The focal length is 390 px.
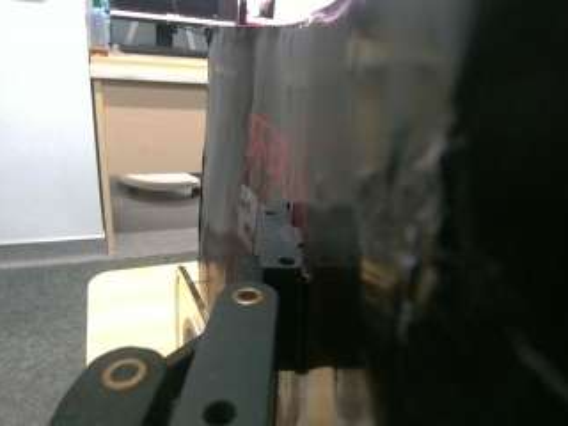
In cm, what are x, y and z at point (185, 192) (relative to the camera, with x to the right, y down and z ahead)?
(-53.3, -11.0, 204.4)

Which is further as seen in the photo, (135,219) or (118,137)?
(135,219)

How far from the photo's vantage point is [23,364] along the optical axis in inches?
38.67

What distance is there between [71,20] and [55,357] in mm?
1008

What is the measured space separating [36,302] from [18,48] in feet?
2.628

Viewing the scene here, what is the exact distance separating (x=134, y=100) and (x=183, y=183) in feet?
2.160

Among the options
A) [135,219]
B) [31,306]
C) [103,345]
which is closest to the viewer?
[103,345]

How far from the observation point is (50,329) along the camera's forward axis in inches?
43.61

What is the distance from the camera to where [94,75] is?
1.224 m

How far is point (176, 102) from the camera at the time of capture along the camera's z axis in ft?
4.518

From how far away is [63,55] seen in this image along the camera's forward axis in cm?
117.6

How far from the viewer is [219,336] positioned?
0.061 metres

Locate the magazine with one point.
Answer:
[345, 178]

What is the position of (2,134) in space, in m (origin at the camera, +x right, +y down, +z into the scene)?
(-0.923, -0.259, 1.197)

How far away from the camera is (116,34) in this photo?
5.164ft

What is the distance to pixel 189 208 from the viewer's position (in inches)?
74.14

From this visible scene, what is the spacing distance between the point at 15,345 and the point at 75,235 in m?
0.488

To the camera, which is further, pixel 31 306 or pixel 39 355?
pixel 31 306
